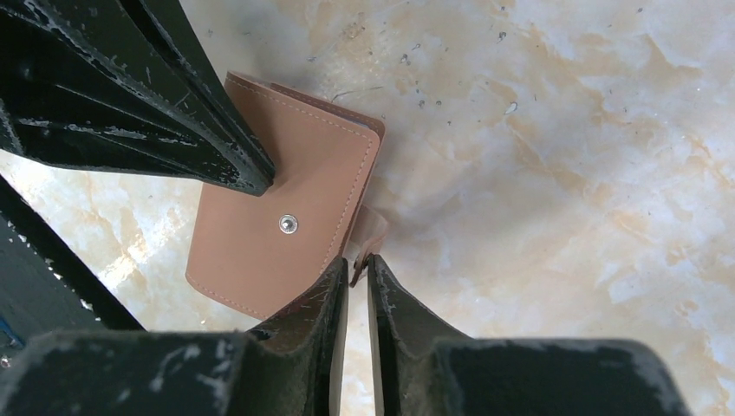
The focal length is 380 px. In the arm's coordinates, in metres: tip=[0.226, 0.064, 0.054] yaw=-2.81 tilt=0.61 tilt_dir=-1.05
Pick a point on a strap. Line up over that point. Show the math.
Strap: at (371, 227)
Going straight down, the gripper lands at: (369, 230)
Error right in the image: about 0.001 m
Error up in the image: about 0.002 m
Image right, in the arm's axes = (cos(yaw), sin(yaw)) = (cos(-2.81), sin(-2.81)) = (-0.946, -0.326)
Image up, in the arm's axes = (-sin(yaw), cos(yaw)) = (0.326, -0.946)
Move = error right * image right + error up * image up = 0.001 * (-0.946, -0.326) + 0.002 * (0.326, -0.946) = (0.000, -0.002) m
Goal = tip + move = (0.226, 0.064) + (0.000, -0.002) = (0.226, 0.062) m
Distance to move = sqrt(0.000^2 + (-0.002)^2) = 0.002 m
Lined up already (within 0.02 m)? 0.002 < 0.02, so yes
